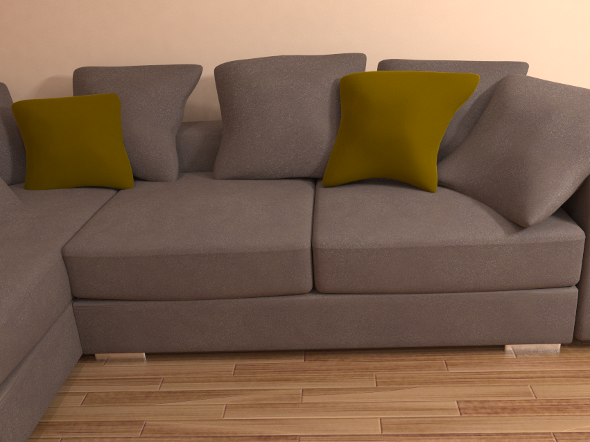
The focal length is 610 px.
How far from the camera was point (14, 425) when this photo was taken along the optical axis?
2050 mm

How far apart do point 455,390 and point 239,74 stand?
1.77 m

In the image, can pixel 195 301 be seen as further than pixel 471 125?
No

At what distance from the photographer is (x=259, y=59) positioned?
3081mm

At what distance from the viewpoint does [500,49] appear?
11.3 feet

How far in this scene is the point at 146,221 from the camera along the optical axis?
2.57m

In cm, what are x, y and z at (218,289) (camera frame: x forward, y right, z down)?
(244, -30, 27)

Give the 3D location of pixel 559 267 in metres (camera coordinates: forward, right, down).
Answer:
(2.33, 1.00, 0.18)

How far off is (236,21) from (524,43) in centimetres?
160

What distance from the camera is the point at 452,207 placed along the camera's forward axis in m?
2.50

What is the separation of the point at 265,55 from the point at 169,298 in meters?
1.67

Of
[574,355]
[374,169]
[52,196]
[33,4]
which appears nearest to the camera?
[574,355]

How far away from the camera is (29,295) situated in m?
2.17

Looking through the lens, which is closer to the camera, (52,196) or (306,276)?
(306,276)

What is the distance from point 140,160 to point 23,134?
1.99 feet

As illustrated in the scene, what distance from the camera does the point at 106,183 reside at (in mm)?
3054

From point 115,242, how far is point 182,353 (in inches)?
23.0

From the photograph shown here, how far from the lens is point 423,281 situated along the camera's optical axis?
2377 millimetres

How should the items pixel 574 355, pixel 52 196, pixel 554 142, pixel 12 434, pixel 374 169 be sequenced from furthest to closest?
pixel 52 196 → pixel 374 169 → pixel 574 355 → pixel 554 142 → pixel 12 434

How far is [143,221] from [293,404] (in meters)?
0.97

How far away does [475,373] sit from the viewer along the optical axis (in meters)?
2.41

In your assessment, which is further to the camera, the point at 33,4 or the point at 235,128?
the point at 33,4

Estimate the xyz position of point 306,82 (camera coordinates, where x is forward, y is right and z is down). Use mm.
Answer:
(2959, 53, -665)
